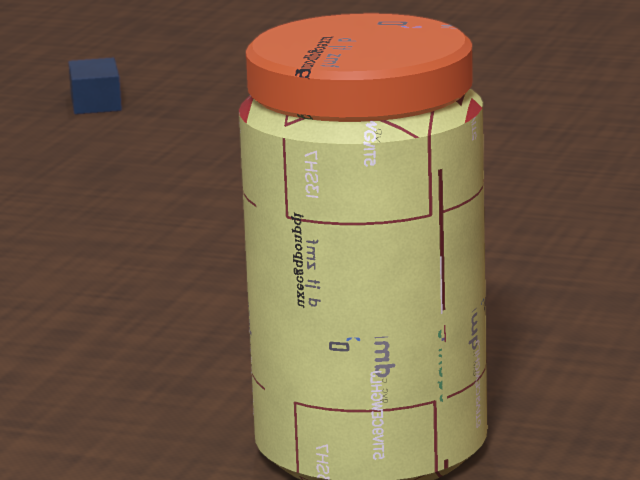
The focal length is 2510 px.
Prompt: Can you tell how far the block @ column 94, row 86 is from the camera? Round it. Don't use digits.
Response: one hundred thirteen centimetres

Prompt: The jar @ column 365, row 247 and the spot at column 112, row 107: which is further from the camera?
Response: the spot at column 112, row 107

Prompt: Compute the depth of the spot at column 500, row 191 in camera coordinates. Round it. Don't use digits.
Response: one hundred one centimetres

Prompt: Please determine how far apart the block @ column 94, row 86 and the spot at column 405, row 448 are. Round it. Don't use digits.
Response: forty-two centimetres

